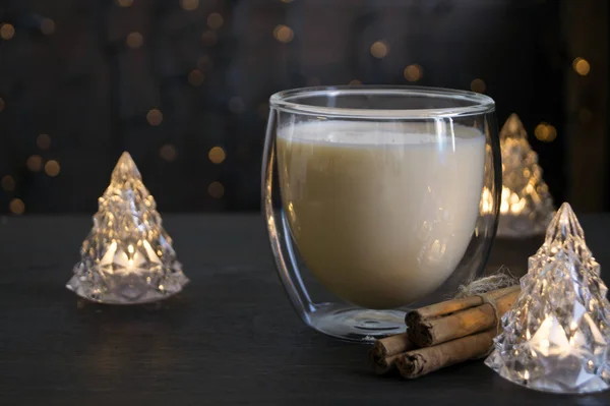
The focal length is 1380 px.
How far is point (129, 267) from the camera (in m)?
0.59
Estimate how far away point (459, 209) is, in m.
0.54
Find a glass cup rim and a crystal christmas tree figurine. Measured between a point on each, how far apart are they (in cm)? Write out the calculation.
Glass cup rim: pixel (383, 113), depth: about 50.6 cm
Crystal christmas tree figurine: pixel (127, 246), depth: about 59.1 cm
Difference across the image: about 11.7 cm
Depth difference = 59.1 - 50.6 = 8.5 cm
Straight-line distance = sqrt(difference across the image^2 + depth difference^2) = sqrt(11.7^2 + 8.5^2) = 14.5 cm
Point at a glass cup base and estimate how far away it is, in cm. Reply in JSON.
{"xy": [356, 322], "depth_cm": 54.7}
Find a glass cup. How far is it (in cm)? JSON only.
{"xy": [378, 200], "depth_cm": 51.8}
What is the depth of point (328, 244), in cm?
53.3
